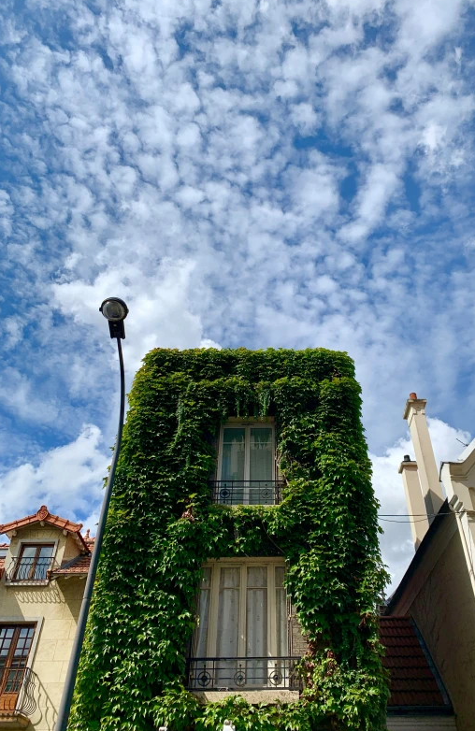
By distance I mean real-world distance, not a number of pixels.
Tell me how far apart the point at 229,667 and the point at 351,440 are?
18.4ft

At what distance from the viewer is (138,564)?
485 inches

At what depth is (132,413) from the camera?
14704mm

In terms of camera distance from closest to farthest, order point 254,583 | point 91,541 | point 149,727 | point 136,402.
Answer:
point 149,727, point 254,583, point 136,402, point 91,541

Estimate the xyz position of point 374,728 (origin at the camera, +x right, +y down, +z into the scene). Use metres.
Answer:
(2.46, 6.52, 10.42)

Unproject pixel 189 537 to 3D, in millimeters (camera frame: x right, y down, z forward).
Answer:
(-1040, 3735, 12556)

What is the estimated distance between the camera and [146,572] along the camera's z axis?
12270mm

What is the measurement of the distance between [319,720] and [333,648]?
1.27 m

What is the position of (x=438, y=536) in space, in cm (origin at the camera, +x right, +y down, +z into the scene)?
(510, 435, 1475)

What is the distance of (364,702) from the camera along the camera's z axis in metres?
10.5

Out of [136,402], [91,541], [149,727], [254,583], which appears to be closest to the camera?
[149,727]

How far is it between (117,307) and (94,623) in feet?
21.2

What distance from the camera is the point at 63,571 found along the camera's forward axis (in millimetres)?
15913

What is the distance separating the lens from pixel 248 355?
1583cm

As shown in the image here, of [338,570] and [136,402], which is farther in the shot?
[136,402]

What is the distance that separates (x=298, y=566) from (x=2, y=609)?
28.9 ft

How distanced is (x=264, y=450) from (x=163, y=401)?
9.41 ft

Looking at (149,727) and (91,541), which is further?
(91,541)

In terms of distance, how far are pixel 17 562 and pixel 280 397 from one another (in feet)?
29.6

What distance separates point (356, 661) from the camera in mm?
11153

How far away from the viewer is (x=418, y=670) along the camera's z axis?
14.8 metres

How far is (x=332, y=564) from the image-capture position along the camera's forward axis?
1206cm

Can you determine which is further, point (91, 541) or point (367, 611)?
point (91, 541)
